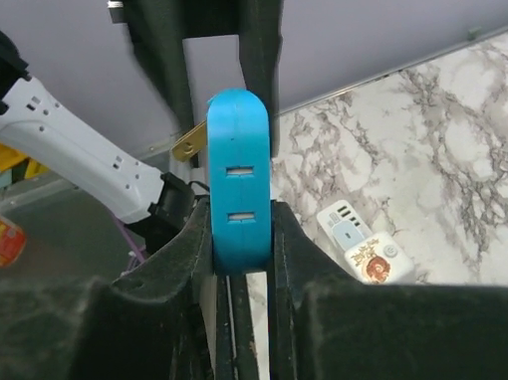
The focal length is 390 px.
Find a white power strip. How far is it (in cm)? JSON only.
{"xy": [378, 261], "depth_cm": 39.6}
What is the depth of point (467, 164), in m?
0.535
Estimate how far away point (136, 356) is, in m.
0.046
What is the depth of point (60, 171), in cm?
41.7
